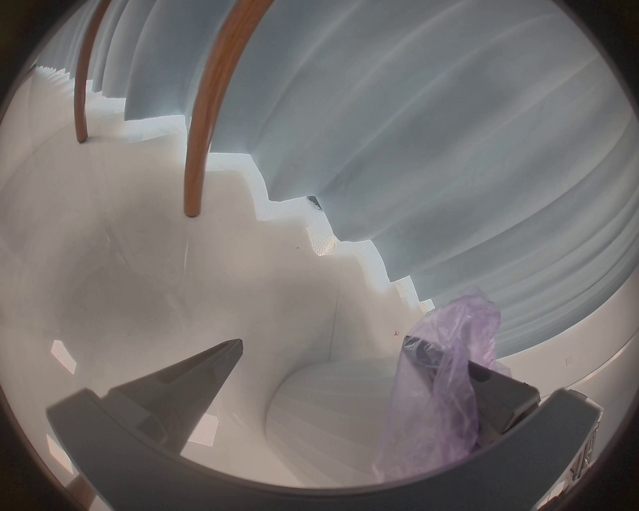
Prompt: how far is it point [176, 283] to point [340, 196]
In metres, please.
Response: 0.348

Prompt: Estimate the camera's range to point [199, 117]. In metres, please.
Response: 0.128

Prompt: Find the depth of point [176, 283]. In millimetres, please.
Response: 193

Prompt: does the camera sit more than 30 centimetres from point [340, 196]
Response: yes

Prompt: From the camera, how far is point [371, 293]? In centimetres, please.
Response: 45.0

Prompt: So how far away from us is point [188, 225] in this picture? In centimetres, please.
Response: 23.8

